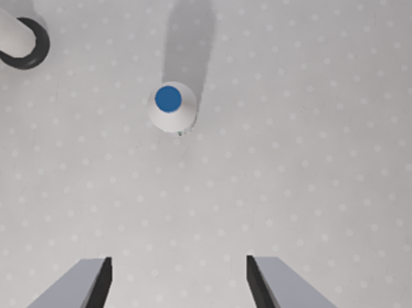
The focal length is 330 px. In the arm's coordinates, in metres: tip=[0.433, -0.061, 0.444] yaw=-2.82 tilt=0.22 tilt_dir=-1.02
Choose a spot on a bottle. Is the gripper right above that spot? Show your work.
Bottle: pixel (171, 104)
Spot straight below the gripper: (192, 177)
Offset right in the image ≈ -0.018 m
Offset up in the image ≈ 0.094 m
Image right, in the arm's axes = (cos(yaw), sin(yaw)) = (cos(-2.82), sin(-2.82)) = (-0.949, -0.316)
Image up, in the arm's axes = (-sin(yaw), cos(yaw)) = (0.316, -0.949)
Move = offset right * image right + offset up * image up = -0.018 * (-0.949, -0.316) + 0.094 * (0.316, -0.949) = (0.047, -0.084) m
New position = tip + move = (0.433, -0.061) + (0.047, -0.084) = (0.480, -0.145) m
Distance to move = sqrt(0.047^2 + (-0.084)^2) = 0.096 m
Lined up (within 0.02 m)? 0.096 >= 0.02, so no
